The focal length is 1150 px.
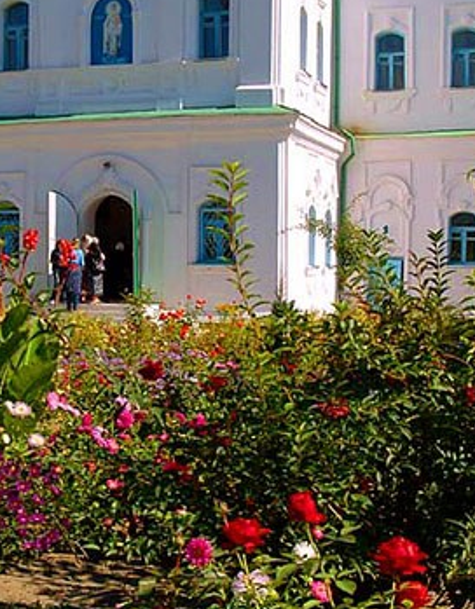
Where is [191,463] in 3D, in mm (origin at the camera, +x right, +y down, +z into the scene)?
(-175, 598, 4371)

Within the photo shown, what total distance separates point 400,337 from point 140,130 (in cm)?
1590

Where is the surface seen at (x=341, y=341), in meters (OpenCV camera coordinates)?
(0.38, 0.13, 4.22)

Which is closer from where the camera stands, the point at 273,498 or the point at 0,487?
the point at 273,498

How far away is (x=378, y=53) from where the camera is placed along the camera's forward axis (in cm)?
2305

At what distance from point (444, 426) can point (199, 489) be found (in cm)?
93

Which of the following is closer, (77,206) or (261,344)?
(261,344)

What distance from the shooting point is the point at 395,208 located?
22786 mm

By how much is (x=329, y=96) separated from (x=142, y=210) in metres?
5.11

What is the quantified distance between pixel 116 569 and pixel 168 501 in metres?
1.21

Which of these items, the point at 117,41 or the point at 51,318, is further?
the point at 117,41

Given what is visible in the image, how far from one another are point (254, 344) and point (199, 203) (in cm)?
1471

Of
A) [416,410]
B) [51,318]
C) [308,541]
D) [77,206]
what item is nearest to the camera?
[308,541]

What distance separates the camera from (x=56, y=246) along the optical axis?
19.3 metres

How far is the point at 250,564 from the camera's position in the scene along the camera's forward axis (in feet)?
10.7

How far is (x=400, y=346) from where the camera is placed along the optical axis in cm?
423

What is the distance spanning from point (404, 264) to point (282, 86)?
181 inches

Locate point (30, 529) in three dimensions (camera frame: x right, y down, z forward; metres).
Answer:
(-0.94, 1.02, 5.25)

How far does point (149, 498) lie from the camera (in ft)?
14.3

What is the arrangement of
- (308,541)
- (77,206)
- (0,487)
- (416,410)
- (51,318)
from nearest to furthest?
(308,541) → (416,410) → (0,487) → (51,318) → (77,206)

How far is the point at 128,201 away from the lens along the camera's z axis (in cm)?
2003

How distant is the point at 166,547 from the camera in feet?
14.3

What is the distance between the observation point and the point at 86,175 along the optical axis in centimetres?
2020
